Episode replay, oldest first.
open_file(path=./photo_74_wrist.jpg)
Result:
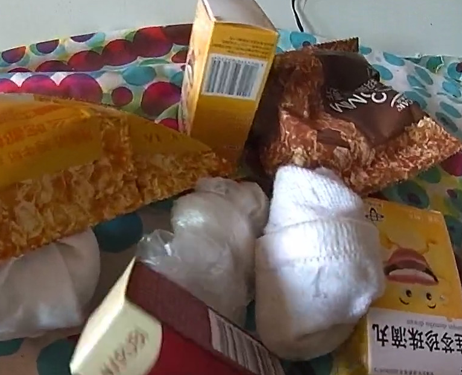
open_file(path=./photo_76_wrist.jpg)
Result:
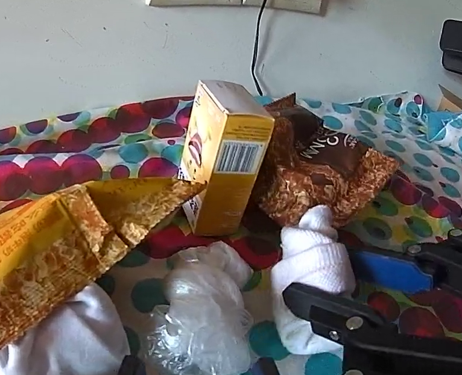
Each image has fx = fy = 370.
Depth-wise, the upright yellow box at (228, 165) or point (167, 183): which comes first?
Point (167, 183)
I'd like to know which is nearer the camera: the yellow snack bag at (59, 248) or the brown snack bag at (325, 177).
The yellow snack bag
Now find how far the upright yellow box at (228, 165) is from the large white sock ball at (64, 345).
Around 12.7 centimeters
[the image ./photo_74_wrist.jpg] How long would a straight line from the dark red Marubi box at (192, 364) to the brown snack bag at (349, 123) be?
Around 14.5 centimeters
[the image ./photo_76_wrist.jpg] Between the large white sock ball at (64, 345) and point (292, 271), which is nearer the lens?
The large white sock ball at (64, 345)
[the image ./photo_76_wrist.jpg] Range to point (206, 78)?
Around 35.9 centimeters
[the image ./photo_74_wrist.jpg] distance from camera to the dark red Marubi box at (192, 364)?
Around 8.4 centimeters
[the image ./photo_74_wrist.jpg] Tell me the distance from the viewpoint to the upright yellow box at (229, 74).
Around 16.2 centimeters
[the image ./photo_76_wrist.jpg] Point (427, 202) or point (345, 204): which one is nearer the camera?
Point (345, 204)
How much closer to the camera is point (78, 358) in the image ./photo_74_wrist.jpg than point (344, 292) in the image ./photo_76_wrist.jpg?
7.7 centimeters
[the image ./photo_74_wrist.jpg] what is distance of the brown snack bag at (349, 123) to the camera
Around 18.4 centimeters
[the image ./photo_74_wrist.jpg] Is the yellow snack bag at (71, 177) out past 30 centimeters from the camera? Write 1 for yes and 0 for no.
0
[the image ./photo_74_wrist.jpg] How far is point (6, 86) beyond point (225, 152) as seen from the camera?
Around 3.5 centimeters
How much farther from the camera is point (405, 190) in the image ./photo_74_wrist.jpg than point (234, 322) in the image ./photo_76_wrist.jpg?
6.0 centimeters
